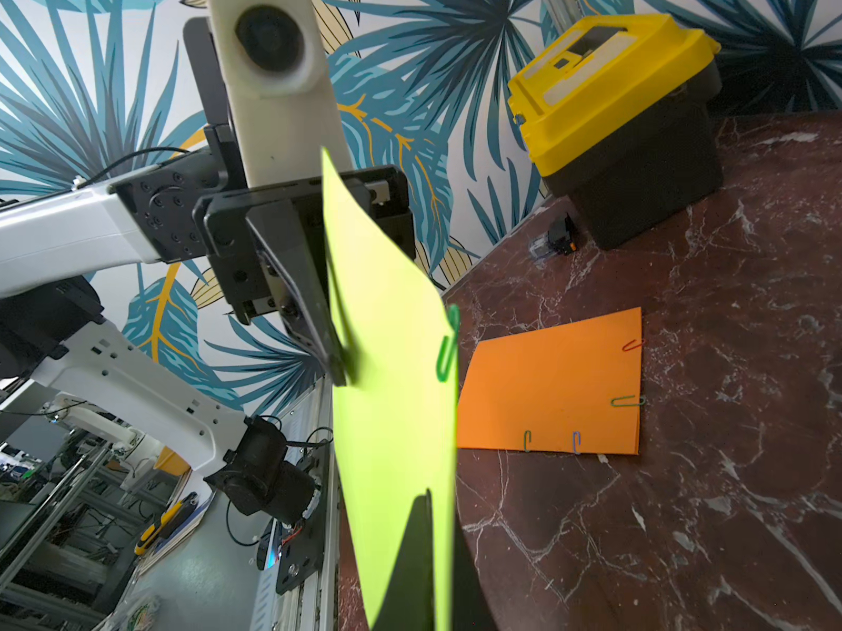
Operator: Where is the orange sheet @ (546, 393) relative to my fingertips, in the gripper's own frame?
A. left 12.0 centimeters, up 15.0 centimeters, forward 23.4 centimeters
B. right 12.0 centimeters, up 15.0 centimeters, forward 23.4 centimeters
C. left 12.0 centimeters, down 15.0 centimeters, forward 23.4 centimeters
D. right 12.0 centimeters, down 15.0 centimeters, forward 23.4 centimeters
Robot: D
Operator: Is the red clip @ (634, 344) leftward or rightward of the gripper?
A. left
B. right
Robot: B
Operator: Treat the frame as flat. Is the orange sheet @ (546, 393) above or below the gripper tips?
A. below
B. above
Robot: B
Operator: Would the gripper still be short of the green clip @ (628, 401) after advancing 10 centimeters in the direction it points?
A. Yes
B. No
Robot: A
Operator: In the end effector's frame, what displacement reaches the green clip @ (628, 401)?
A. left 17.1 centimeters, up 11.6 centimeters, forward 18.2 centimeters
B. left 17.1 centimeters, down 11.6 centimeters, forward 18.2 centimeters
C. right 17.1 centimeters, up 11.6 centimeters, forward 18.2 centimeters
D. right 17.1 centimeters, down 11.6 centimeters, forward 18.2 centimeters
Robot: D
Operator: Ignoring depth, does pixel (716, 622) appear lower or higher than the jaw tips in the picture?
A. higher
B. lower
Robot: B
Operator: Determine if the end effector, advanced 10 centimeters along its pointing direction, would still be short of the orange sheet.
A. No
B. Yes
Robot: B
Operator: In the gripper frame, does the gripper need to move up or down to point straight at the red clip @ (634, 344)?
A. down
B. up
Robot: A
